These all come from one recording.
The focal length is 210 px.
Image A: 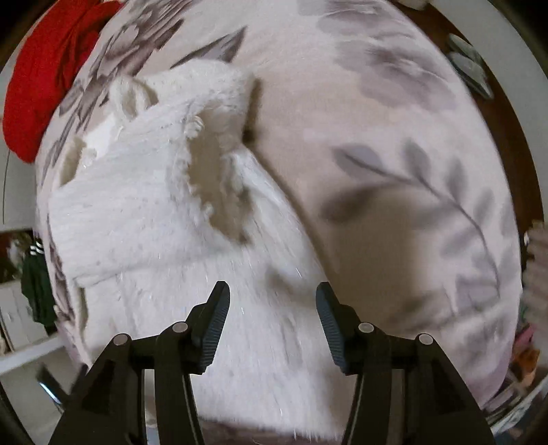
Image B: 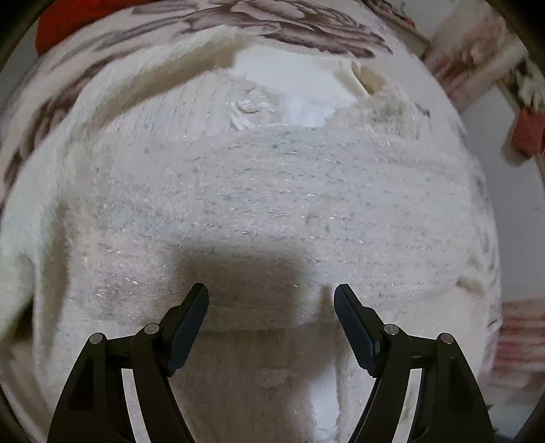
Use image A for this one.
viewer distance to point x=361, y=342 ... 6.4 cm.
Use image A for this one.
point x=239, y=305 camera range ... 14.4 cm.
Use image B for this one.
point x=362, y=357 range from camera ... 7.1 cm.
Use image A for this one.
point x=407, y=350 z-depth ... 5.7 cm.
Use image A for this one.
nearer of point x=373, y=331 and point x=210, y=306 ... Point x=373, y=331.
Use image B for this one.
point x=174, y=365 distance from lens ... 6.4 cm.
